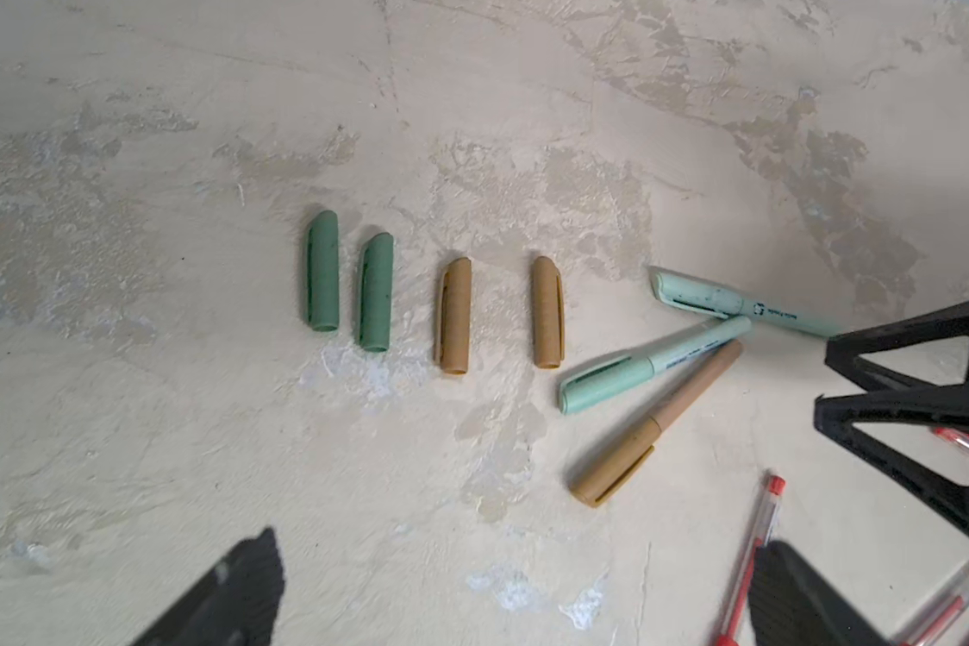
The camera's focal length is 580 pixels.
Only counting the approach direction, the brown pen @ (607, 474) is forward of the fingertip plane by 15.2 centimetres.
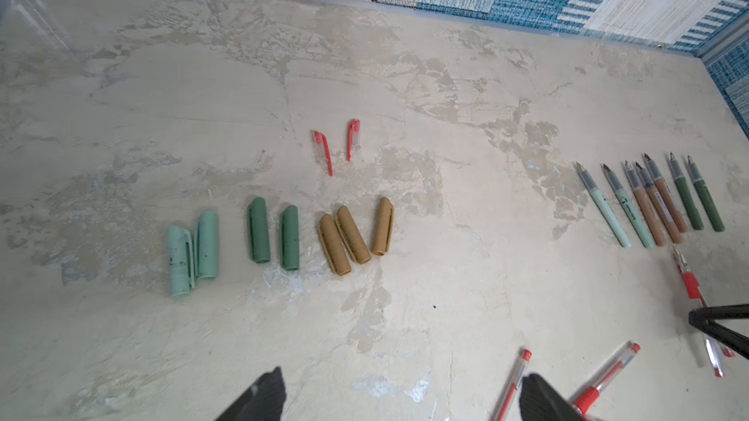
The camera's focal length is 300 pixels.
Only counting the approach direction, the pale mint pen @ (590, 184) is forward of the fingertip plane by 32.3 centimetres.
